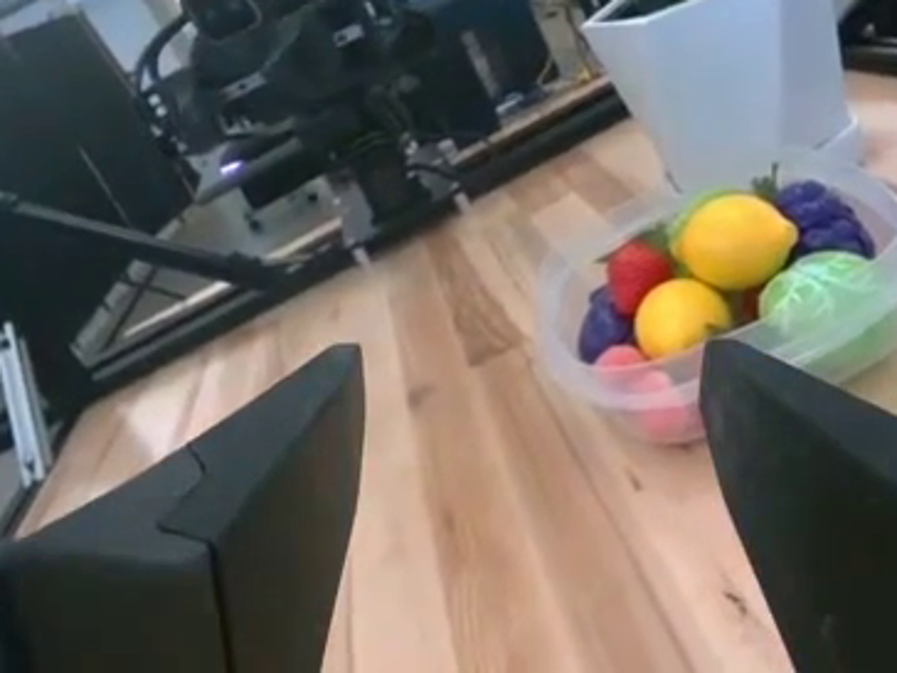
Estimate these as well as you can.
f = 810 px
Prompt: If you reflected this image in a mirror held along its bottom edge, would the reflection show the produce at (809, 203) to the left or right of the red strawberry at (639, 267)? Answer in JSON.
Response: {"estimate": "right"}

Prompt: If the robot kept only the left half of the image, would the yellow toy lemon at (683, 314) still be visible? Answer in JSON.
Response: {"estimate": "no"}

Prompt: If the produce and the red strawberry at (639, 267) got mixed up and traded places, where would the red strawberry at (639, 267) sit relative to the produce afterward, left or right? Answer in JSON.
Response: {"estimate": "right"}

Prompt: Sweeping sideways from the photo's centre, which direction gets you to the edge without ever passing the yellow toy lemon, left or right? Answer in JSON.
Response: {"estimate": "left"}

